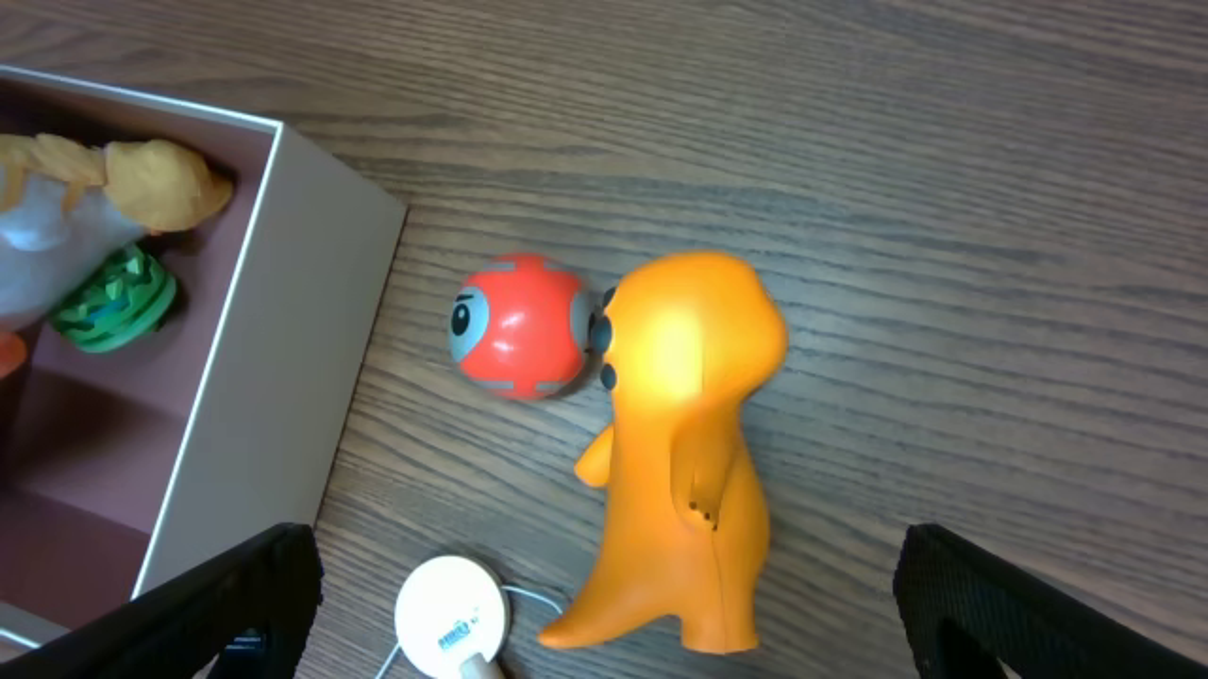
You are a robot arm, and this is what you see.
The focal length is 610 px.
true width of the red ball @ column 521, row 308: 5 cm
estimated depth of the red ball @ column 521, row 308: 23 cm
